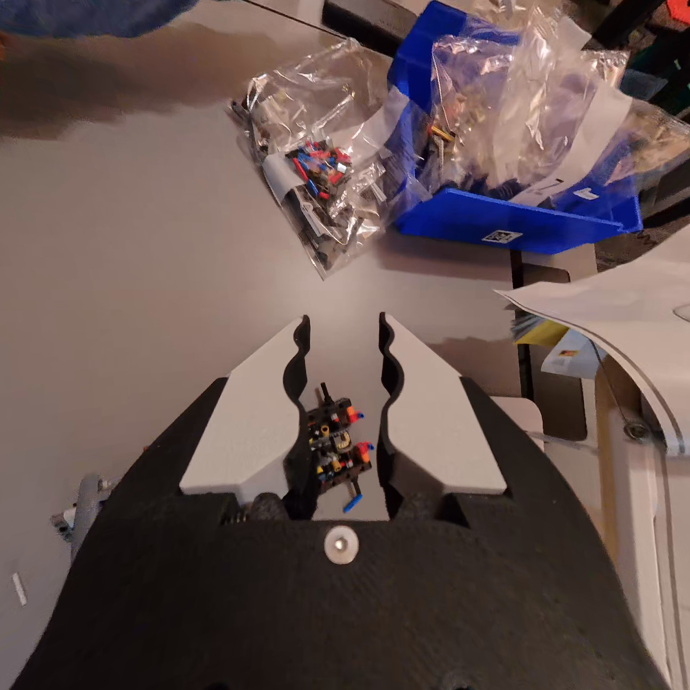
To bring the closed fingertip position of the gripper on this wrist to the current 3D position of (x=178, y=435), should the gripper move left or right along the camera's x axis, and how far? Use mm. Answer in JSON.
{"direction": "left", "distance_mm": 43}

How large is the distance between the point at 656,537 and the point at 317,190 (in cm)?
38.9

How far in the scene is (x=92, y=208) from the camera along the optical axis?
0.886 feet

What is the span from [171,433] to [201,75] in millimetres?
419

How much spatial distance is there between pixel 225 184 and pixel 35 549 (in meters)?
0.36

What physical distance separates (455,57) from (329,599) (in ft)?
1.54

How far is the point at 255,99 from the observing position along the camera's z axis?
30.1 cm

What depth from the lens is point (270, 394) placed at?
0.09 meters

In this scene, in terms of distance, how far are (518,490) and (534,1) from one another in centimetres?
48.3

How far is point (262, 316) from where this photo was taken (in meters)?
0.30

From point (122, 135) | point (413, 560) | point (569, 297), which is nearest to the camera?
point (413, 560)

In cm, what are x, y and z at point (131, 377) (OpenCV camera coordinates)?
(-19.2, 2.9, 26.1)

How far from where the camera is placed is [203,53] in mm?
323

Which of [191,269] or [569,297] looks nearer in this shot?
[569,297]

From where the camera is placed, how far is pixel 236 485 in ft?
0.20

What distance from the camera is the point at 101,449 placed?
9.73 inches

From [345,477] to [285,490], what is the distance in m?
0.23

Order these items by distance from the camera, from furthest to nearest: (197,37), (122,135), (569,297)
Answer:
(197,37) > (122,135) > (569,297)

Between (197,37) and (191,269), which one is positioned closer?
(191,269)

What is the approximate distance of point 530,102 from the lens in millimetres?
350

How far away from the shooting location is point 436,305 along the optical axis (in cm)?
37.0

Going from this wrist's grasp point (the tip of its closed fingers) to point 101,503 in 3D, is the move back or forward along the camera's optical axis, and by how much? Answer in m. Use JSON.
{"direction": "forward", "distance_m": 0.076}

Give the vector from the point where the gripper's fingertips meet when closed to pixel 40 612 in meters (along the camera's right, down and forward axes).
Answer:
(-0.234, 0.219, 0.069)

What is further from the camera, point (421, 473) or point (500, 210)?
point (500, 210)

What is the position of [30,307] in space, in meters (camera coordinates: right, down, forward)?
(-0.267, -0.032, 0.246)

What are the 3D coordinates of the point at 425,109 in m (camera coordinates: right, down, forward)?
(0.106, -0.312, 0.383)

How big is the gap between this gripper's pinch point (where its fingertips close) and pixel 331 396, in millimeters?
176
